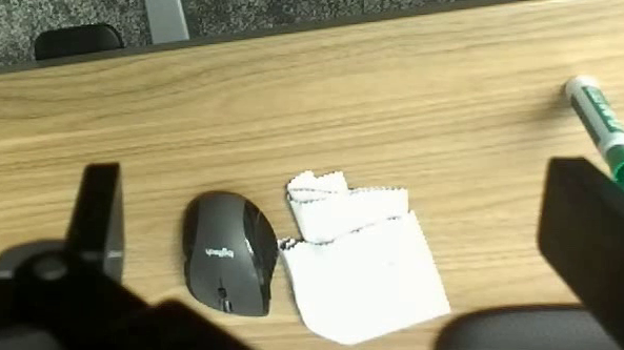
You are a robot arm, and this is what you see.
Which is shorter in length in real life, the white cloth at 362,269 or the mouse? the mouse
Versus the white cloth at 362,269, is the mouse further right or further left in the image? left
